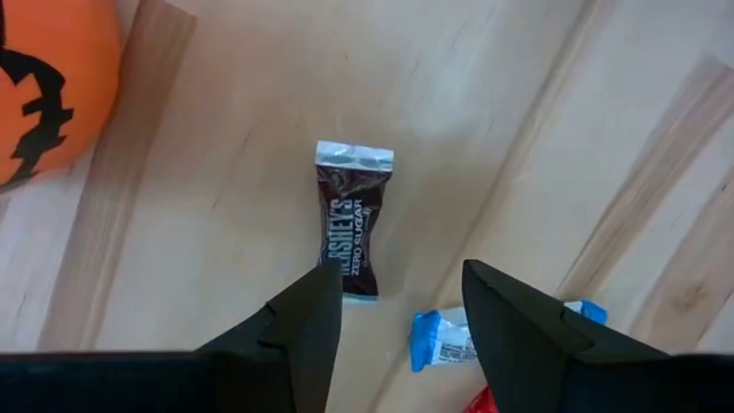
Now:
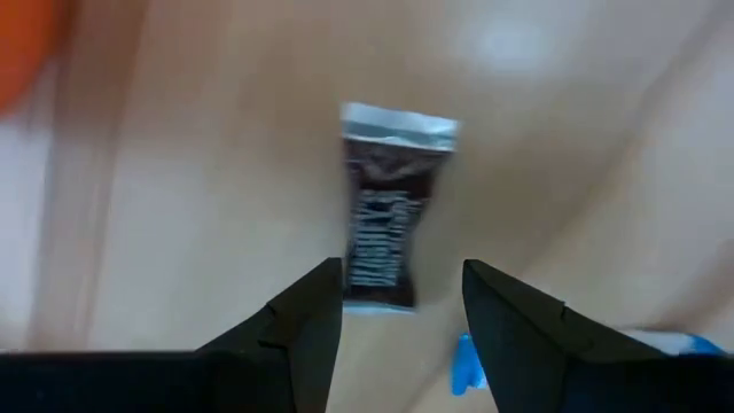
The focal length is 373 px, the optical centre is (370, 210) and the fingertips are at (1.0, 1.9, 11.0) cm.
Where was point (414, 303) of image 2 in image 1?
[377, 292]
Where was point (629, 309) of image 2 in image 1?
[540, 284]
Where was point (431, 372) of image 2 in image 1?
[396, 356]
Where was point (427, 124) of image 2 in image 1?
[374, 153]
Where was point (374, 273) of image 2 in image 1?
[343, 264]
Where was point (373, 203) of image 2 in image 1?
[339, 209]
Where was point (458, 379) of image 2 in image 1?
[415, 357]
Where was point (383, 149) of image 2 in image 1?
[345, 171]
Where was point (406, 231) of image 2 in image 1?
[364, 230]
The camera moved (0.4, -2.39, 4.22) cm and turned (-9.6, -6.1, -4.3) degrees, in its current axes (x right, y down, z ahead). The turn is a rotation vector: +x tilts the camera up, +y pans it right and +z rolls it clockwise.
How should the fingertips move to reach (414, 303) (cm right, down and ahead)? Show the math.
In image 1: (377, 292)
Lens distortion: small
Corrected for the turn = (377, 292) rotated by (9.6, 6.1, 4.3) degrees = (413, 230)
Shift in y = 230 - 303 = -73 px
Pixels from centre = 230 - 210 = 20 px
Depth = (focal length * move down - pixels from centre * move ahead) / shift = (373 * (-2.39) - 20 * 4.22) / (-73) = (-891.47 - 84.4) / (-73) = -975.87 / (-73) = 13.4 cm
Right of the camera = (x - centre x) * depth / focal length = (414 - 370) * 13.4 / 373 = 1.6 cm
Down from the camera = (y - centre y) * depth / focal length = (303 - 210) * 13.4 / 373 = 3.3 cm
From the fingertips = (right, down, depth) - fingertips = (1.6, 3.3, 13.4) - (1.0, 1.9, 11.0) = (0.6, 1.4, 2.4) cm
If I closed now, would that point be between the fingertips? no
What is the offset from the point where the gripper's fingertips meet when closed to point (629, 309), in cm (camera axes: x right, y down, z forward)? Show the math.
In image 1: (540, 284)
Lens distortion: small
Corrected for the turn = (540, 284) rotated by (9.6, 6.1, 4.3) degrees = (582, 237)
Shift in y = 237 - 309 = -72 px
Pixels from centre = 237 - 210 = 27 px
Depth = (focal length * move down - pixels from centre * move ahead) / shift = (373 * (-2.39) - 27 * 4.22) / (-72) = (-891.47 - 113.94) / (-72) = -1005.41 / (-72) = 14.0 cm
Right of the camera = (x - centre x) * depth / focal length = (629 - 370) * 14.0 / 373 = 9.7 cm
Down from the camera = (y - centre y) * depth / focal length = (309 - 210) * 14.0 / 373 = 3.7 cm
From the fingertips = (right, down, depth) - fingertips = (9.7, 3.7, 14.0) - (1.0, 1.9, 11.0) = (8.7, 1.8, 3.0) cm
If I closed now, would that point be between the fingertips? no
